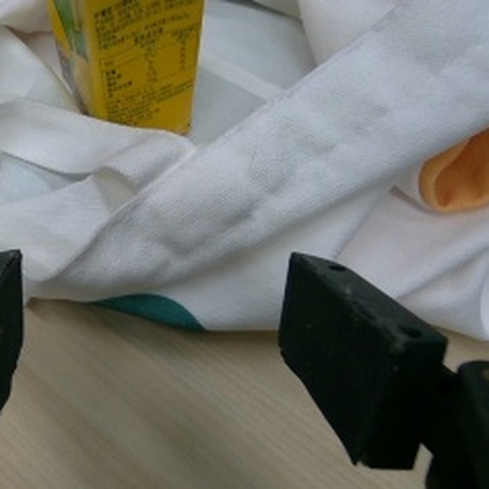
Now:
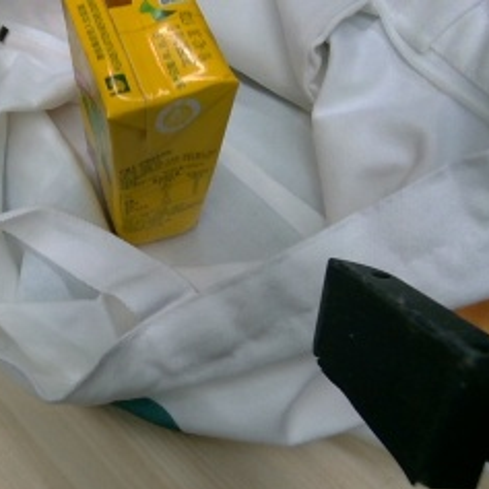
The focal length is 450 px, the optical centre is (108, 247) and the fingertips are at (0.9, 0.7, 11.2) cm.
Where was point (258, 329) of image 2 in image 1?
[277, 179]
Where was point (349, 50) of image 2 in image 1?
out of view
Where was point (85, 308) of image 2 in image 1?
[73, 191]
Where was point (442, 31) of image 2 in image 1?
out of view
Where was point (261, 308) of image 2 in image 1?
[276, 152]
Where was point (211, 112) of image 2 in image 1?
out of view
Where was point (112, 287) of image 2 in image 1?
[102, 162]
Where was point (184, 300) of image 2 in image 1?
[187, 159]
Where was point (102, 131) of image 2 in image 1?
out of view
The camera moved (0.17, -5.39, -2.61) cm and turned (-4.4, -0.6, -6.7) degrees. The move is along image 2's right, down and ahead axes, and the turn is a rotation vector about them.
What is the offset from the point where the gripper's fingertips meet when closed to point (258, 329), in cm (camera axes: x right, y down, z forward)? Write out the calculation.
Same point in image 1: (277, 179)
Lens distortion: small
With the camera's turn undone = (277, 179) rotated by (4.4, 0.6, 6.7) degrees = (294, 164)
Disparity in y = 164 - 329 = -165 px
Pixels from centre = 164 - 247 = -83 px
Depth = (focal length * move down - pixels from centre * move ahead) / disparity = (450 * (-5.39) - (-83) * (-2.61)) / (-165) = (-2425.5 - 216.63) / (-165) = -2642.13 / (-165) = 16.0 cm
Right of the camera = (x - centre x) * depth / focal length = (258 - 108) * 16.0 / 450 = 5.3 cm
Down from the camera = (y - centre y) * depth / focal length = (329 - 247) * 16.0 / 450 = 2.9 cm
Offset = (right, down, depth) - fingertips = (5.3, 2.9, 16.0) - (0.9, 0.7, 11.2) = (4.4, 2.2, 4.8) cm
Between the fingers? no
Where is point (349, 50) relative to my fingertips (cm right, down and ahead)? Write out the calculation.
Same point in image 1: out of view, so can't triangulate
Estimated depth: about 21.4 cm
Right of the camera: about 11.6 cm
Down from the camera: about -9.5 cm
Offset = (right, down, depth) - fingertips = (11.6, -9.5, 21.4) - (0.9, 0.7, 11.2) = (10.7, -10.2, 10.2) cm
Between the fingers? no
